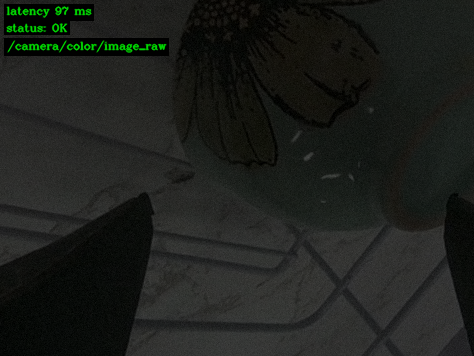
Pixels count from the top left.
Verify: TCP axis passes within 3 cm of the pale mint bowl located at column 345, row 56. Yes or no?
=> No
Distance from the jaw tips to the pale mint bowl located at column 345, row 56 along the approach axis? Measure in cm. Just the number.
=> 1.9
